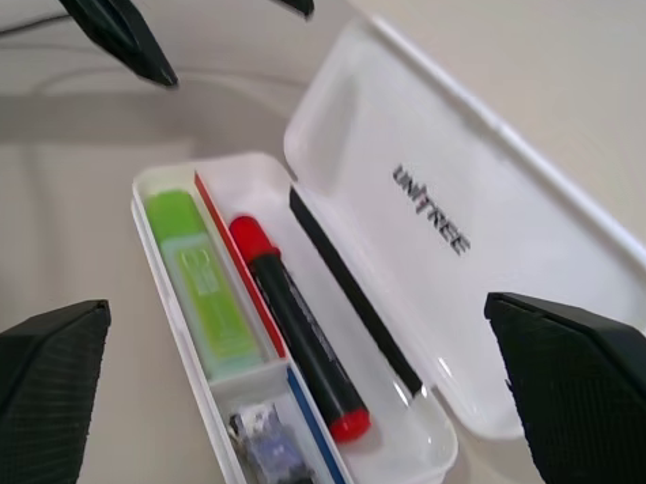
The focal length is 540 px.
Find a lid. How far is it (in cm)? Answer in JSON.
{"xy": [482, 222], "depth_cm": 21.3}
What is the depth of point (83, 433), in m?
0.086
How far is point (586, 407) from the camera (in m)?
0.072
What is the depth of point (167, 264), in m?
0.265
